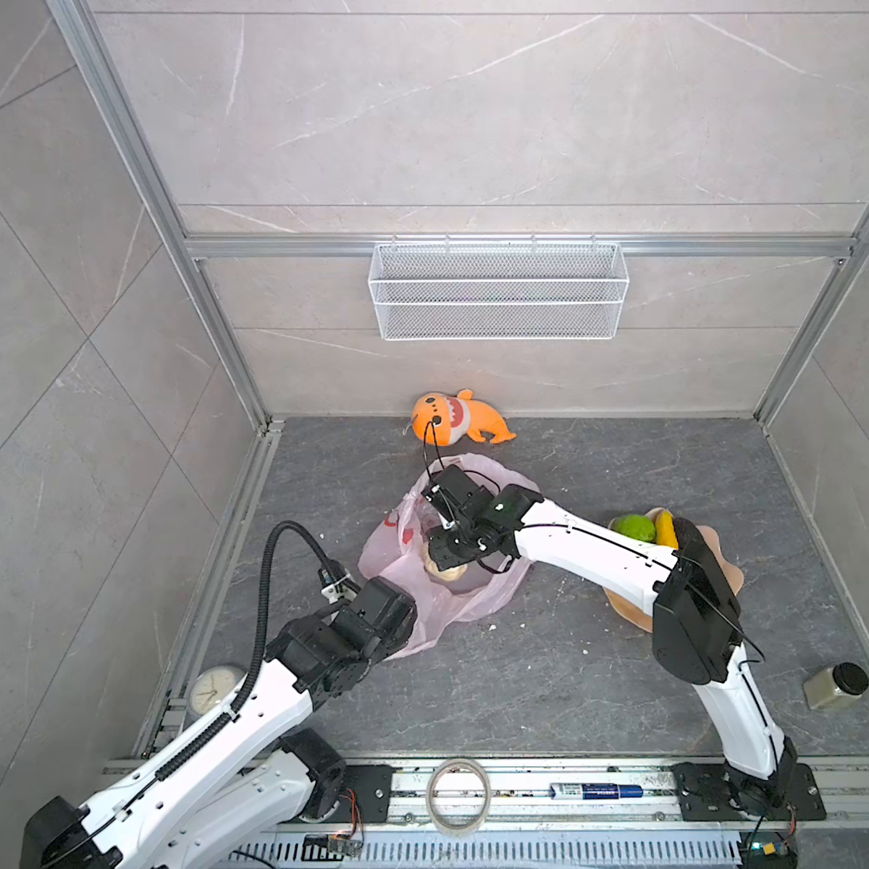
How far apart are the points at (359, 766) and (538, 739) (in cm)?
26.6
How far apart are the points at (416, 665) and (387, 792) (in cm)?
18.3
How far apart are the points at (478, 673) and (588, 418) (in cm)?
63.2
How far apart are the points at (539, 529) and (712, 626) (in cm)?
20.6
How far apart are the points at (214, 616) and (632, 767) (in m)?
0.741
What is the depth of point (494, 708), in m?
0.828
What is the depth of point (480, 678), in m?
0.856
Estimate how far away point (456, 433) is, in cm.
113.5
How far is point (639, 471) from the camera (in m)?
1.138
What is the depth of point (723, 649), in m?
0.546
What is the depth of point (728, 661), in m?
0.568
